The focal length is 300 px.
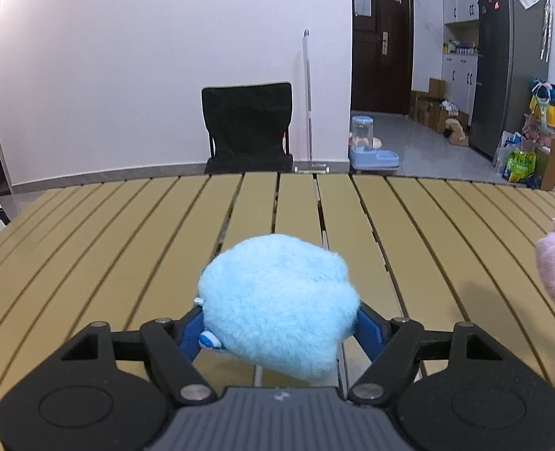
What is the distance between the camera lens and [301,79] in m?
1.453

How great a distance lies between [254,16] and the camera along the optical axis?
1.276 meters

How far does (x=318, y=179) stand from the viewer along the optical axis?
18.39 inches

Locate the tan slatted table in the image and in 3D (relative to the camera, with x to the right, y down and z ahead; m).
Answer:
[87,247], at (-0.249, 0.027, 0.329)

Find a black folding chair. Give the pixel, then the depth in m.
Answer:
[247,128], 1.143 m

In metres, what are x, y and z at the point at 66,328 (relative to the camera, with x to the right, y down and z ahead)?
(-0.202, 0.096, 0.215)

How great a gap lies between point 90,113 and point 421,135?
9.928ft

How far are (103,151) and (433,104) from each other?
350.3cm

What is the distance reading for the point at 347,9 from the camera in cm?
122.0

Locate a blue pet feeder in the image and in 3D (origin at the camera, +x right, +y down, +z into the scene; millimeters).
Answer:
(373,159), at (571, -396, 1669)

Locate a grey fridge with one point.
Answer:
(510, 61)

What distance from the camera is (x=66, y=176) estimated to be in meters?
1.811

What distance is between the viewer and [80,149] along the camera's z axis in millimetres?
1706

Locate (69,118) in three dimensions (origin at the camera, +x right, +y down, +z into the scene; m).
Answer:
(-1.451, -0.756, 1.584)

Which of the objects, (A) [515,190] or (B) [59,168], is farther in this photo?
(B) [59,168]

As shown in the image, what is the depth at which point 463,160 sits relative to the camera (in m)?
2.147

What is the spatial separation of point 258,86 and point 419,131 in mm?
2546

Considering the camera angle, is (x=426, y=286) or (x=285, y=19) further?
(x=285, y=19)

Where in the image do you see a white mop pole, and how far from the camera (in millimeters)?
[308,101], 1515 millimeters

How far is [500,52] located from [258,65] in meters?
2.101

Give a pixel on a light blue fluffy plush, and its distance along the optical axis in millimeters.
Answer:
(277, 302), 122 millimeters

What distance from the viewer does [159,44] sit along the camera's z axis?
135.5 cm

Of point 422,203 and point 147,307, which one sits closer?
point 147,307
